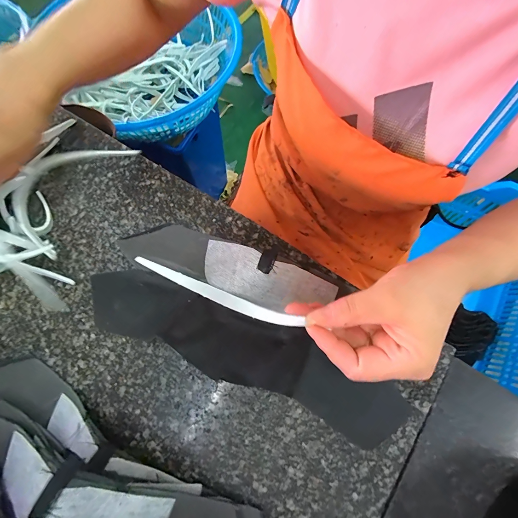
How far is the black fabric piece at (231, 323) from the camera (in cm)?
25.9
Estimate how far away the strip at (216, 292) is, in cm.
24.8
